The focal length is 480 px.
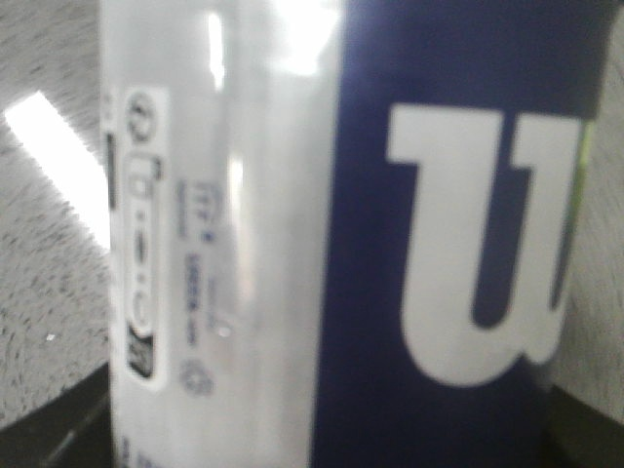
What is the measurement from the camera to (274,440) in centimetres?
6.2

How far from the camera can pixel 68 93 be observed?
8.06 inches

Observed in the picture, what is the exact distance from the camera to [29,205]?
20.4 centimetres

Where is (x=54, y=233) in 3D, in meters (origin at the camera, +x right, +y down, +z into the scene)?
(-0.111, 0.004, 0.204)

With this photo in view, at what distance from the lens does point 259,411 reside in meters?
0.062

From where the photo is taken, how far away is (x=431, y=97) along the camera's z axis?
0.176 feet

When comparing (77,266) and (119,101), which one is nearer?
(119,101)

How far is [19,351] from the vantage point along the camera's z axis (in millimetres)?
203

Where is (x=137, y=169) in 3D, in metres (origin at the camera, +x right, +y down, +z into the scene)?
(-0.023, -0.007, 0.061)

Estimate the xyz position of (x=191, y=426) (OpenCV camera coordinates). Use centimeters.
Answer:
(-1.6, 2.6, 6.2)

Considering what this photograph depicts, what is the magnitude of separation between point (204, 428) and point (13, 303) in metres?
0.181

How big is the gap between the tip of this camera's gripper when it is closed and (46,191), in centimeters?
15.1

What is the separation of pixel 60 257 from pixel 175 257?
17.1 centimetres

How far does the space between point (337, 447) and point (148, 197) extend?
1.59 inches

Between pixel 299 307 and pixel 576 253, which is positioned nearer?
pixel 299 307

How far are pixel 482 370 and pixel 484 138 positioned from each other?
2.9 cm

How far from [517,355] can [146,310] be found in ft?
0.159

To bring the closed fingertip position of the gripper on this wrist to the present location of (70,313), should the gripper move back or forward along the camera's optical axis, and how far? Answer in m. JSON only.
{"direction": "forward", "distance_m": 0.087}

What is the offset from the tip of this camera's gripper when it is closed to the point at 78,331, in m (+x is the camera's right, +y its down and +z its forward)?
(-0.101, 0.014, 0.087)

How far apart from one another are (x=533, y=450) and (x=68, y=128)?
207 mm

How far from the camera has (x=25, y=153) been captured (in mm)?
204

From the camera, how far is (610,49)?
8.60 inches

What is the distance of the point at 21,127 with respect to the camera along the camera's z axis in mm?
204

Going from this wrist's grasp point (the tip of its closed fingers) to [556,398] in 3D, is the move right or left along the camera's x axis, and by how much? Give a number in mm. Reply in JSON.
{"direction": "right", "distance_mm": 36}
